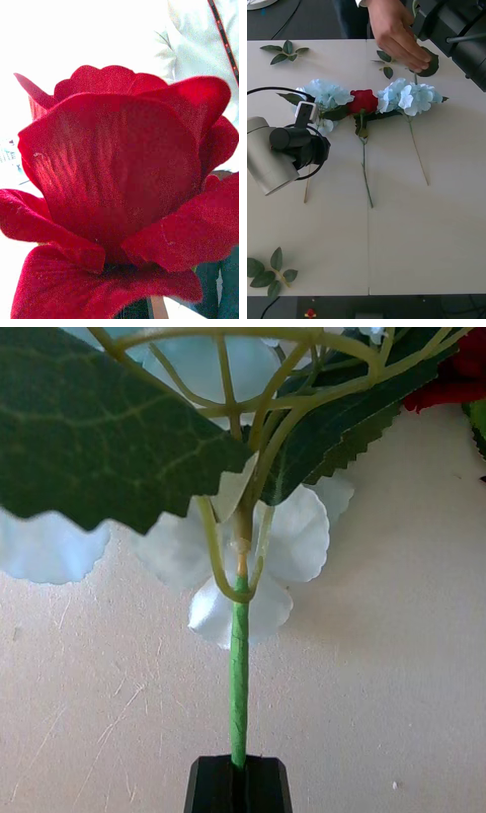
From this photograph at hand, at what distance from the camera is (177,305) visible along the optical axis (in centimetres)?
44.4

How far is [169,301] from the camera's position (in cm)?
45.4

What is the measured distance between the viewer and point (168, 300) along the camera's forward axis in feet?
1.498
